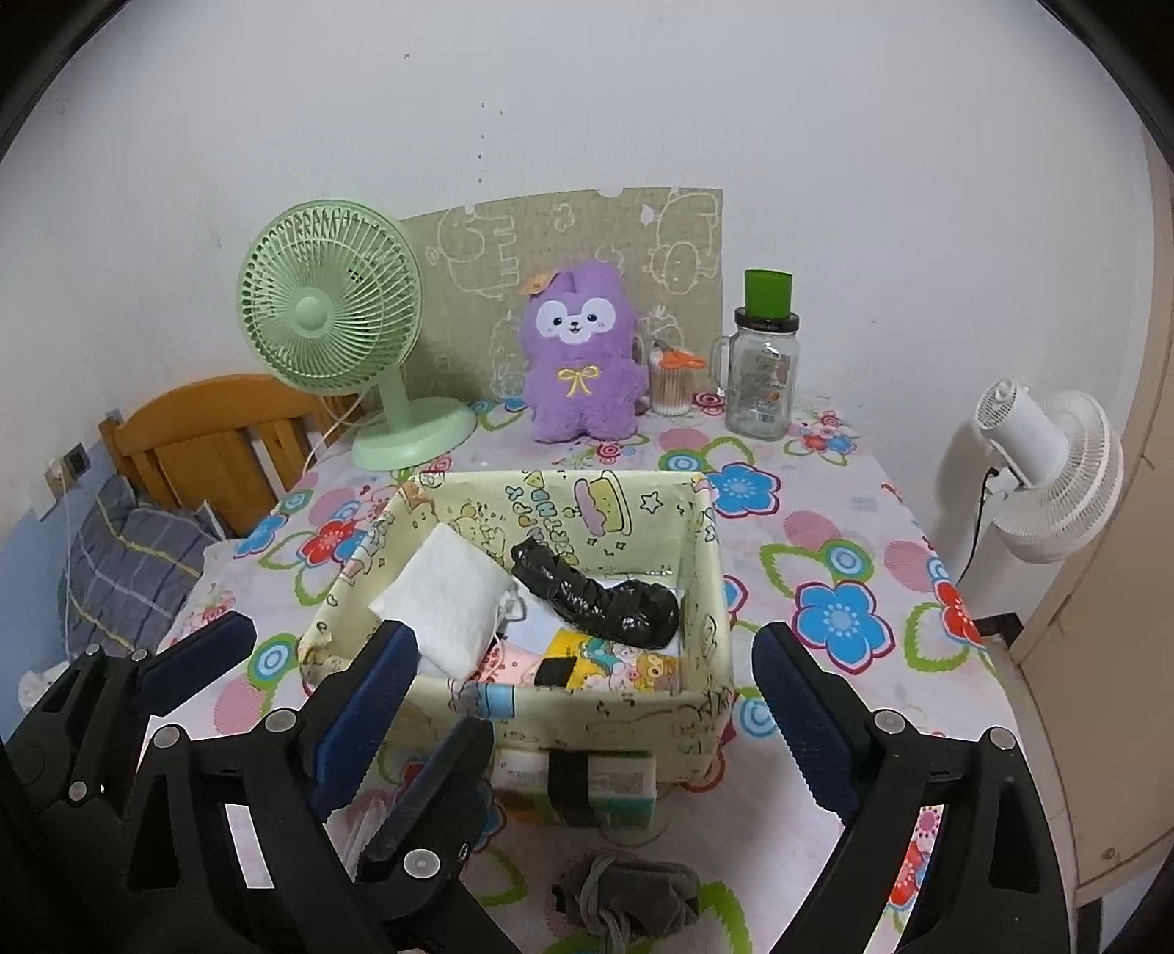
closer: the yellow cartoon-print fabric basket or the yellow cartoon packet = the yellow cartoon-print fabric basket
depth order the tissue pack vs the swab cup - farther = the swab cup
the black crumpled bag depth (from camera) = 253mm
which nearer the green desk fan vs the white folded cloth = the white folded cloth
